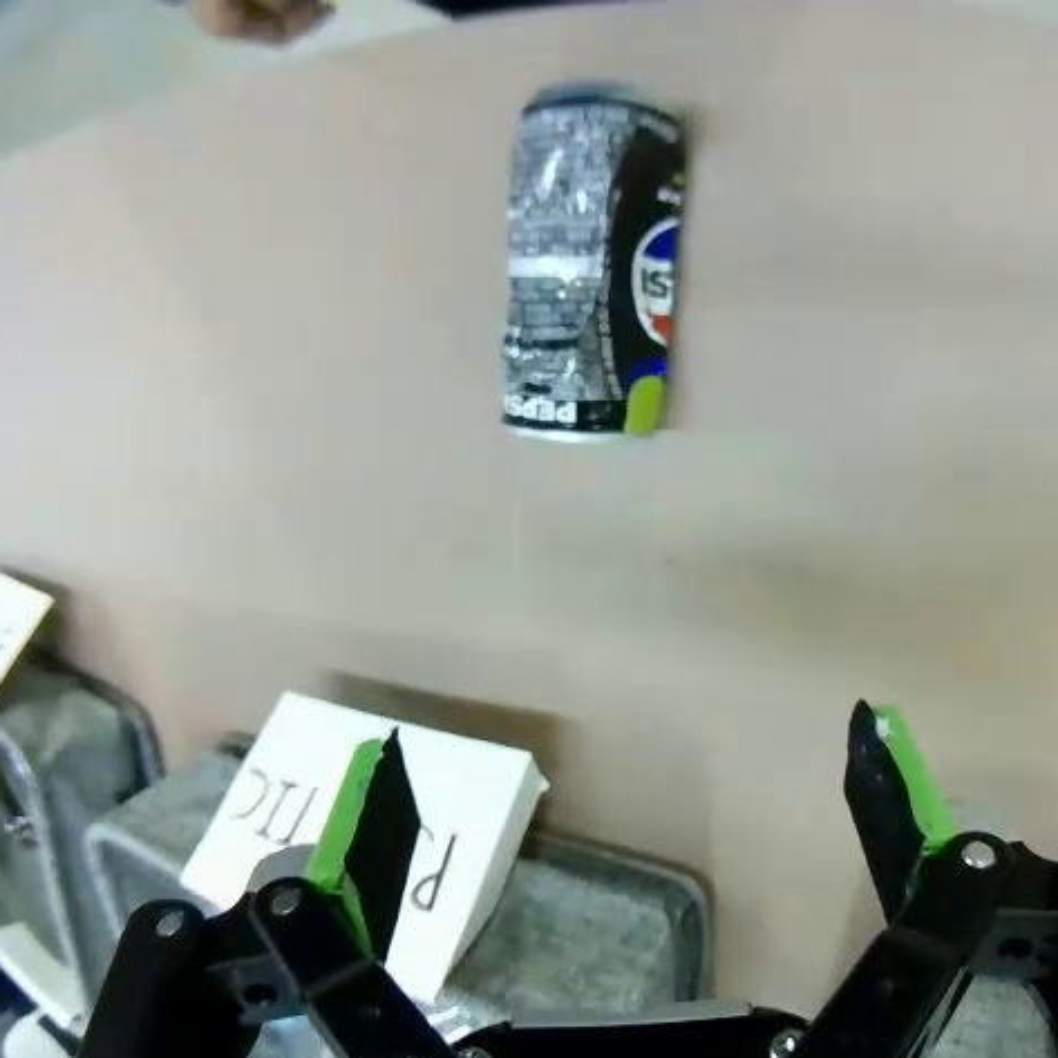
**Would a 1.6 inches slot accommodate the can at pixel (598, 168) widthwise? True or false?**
False

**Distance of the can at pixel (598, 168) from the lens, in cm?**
22.0 centimetres

